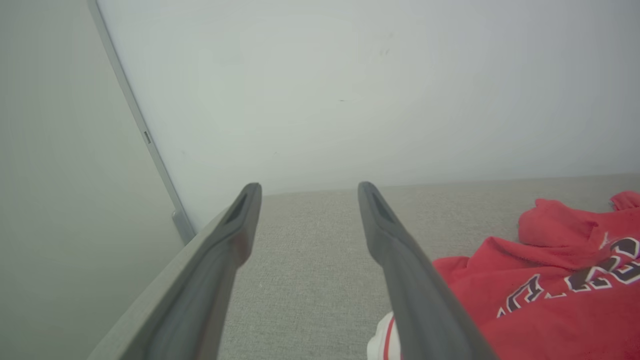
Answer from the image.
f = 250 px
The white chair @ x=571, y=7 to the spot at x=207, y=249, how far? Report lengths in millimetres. This photo doesn't show any white chair.
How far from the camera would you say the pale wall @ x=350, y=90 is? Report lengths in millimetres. It's 589 mm away.
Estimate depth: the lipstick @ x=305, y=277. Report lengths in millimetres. I can't see the lipstick here.
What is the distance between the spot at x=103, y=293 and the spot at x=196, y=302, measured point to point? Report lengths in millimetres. Around 793 mm.
